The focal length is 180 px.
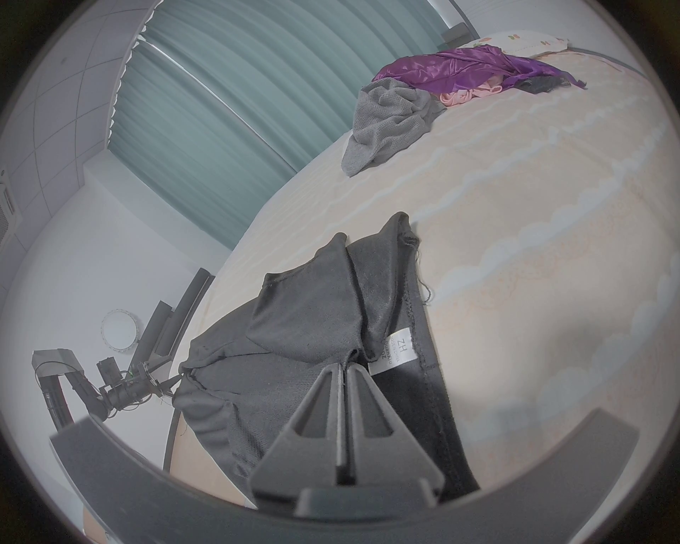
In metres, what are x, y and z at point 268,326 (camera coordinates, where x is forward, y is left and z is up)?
(0.194, 0.080, -0.061)

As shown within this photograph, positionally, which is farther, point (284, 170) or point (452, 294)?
point (284, 170)

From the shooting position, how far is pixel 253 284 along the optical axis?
1.111 feet

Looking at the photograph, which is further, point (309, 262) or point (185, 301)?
point (185, 301)

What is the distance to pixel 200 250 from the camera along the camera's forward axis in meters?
2.085

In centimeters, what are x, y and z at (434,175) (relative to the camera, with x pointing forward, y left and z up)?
(16.6, -10.0, 10.1)

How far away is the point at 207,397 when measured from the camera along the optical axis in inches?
8.07

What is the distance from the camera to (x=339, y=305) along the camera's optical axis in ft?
0.454

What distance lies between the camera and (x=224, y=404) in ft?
0.556

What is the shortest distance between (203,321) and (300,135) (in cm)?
147.8

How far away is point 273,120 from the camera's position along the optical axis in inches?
46.10

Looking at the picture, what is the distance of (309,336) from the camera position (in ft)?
0.453

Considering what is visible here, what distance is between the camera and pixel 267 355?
177 mm

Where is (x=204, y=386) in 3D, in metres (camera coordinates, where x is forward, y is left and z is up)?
(0.242, 0.237, -0.199)

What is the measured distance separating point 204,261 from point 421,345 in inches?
107.16

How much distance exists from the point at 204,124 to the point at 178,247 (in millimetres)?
1487

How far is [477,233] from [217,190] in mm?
2328

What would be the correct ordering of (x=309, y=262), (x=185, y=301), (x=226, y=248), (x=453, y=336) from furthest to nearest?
(x=226, y=248)
(x=185, y=301)
(x=309, y=262)
(x=453, y=336)

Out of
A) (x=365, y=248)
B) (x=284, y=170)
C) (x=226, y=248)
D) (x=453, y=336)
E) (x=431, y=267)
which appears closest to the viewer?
(x=453, y=336)

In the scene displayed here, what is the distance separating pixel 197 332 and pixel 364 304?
648 millimetres

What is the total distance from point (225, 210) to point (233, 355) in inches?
88.73

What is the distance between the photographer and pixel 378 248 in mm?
141
